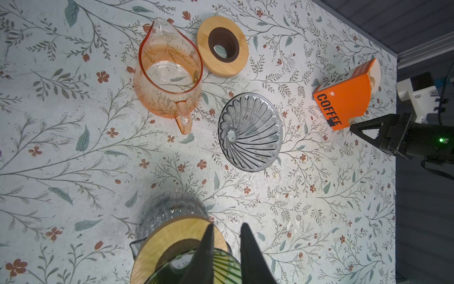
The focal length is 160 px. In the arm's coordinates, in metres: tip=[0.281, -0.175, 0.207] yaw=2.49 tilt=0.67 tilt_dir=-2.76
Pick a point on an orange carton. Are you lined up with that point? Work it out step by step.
Orange carton: pixel (342, 95)
Spot straight below the gripper: (182, 185)
Gap right in the picture ≈ 0.329 m
Gap up in the picture ≈ 0.170 m
Picture right, in the arm's axes = (cos(yaw), sin(yaw)) = (cos(2.49), sin(2.49)) = (-0.795, 0.606)
Picture up, in the arm's axes = (-sin(yaw), cos(yaw)) = (-0.606, -0.795)
Move = gap right × picture right + gap up × picture up = 0.329 × (-0.795, 0.606) + 0.170 × (-0.606, -0.795) = (-0.365, 0.064) m
New position = tip + move = (0.281, -0.175) + (-0.365, 0.064) = (-0.084, -0.111) m
Length of the move = √((-0.365)² + 0.064²) = 0.371 m
Lined up (within 0.02 m)? 0.371 ≥ 0.02, so no
